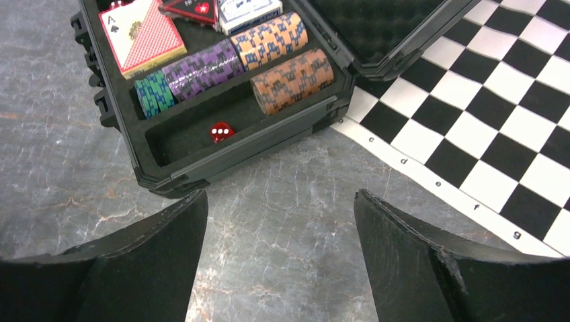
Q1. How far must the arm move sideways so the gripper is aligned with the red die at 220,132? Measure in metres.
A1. left 0.054m

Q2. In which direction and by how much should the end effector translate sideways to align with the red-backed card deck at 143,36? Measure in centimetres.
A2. left 13.8cm

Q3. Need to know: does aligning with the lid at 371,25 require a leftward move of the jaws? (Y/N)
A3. N

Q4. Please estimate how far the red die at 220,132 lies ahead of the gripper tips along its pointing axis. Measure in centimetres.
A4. 10.0cm

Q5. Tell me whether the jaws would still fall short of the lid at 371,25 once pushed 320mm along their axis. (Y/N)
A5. N

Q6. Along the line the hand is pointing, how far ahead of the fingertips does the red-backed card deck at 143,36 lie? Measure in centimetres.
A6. 19.6cm

